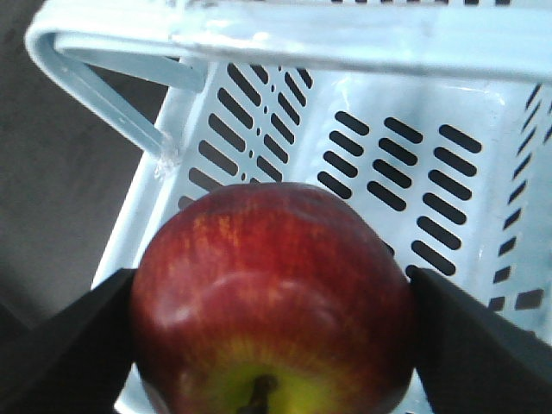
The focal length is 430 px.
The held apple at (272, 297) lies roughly 2 centimetres from the fingertips.
